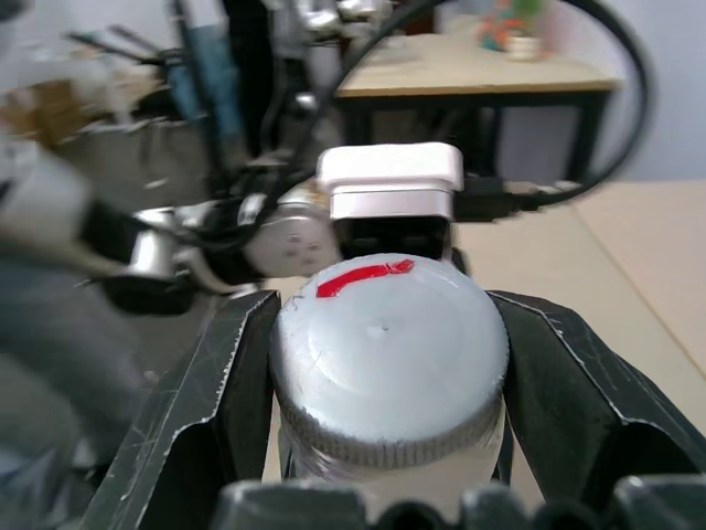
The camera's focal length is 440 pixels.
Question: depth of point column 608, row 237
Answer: 19.5 inches

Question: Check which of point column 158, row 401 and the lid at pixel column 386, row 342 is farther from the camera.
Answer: the lid at pixel column 386, row 342

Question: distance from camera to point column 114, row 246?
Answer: 11.2 inches

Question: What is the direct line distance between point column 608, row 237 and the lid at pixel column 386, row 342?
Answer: 20.0 inches

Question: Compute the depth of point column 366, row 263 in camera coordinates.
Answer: 4.0 inches

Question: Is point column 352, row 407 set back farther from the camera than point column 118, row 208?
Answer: no

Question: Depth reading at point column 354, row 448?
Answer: 2.9 inches

